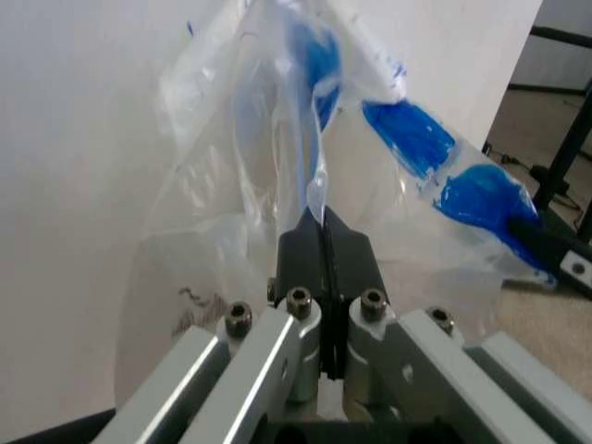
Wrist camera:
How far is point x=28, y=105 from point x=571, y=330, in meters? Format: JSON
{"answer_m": 1.360}
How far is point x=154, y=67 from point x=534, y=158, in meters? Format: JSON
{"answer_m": 2.388}
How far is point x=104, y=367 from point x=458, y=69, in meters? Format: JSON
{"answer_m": 0.712}
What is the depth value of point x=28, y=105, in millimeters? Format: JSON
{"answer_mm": 310}
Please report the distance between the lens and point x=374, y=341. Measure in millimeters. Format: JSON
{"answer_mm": 85}
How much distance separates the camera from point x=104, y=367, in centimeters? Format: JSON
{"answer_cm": 49.0}
